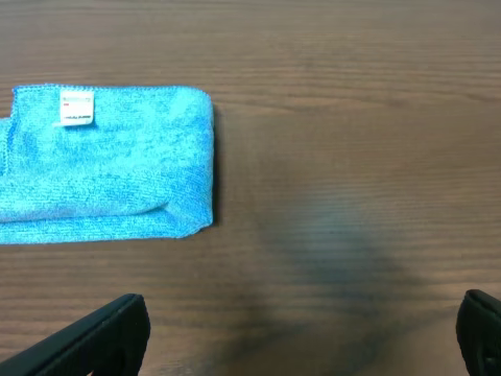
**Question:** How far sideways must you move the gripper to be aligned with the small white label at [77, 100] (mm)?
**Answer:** left by 161 millimeters

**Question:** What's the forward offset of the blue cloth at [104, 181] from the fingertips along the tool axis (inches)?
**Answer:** around 5 inches

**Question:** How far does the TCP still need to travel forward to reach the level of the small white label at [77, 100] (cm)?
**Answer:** around 18 centimeters

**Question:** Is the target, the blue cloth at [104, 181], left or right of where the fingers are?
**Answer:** left

